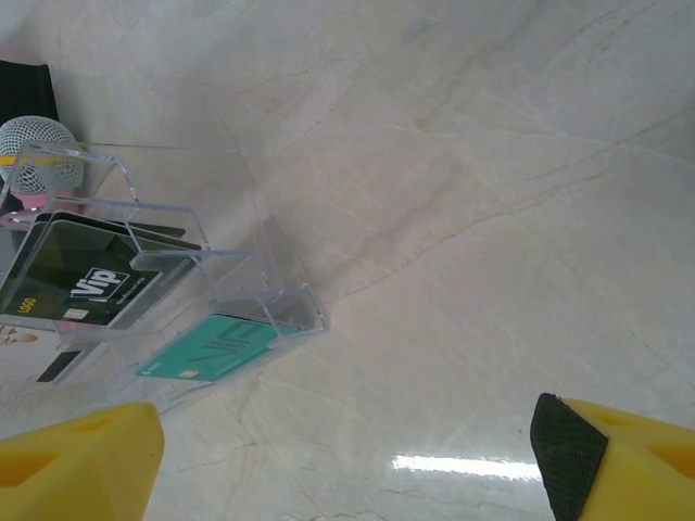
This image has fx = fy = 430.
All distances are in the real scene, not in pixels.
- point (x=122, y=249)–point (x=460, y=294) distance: 13.4 cm
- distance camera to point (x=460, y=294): 16.7 cm
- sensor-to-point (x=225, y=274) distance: 24.6 cm
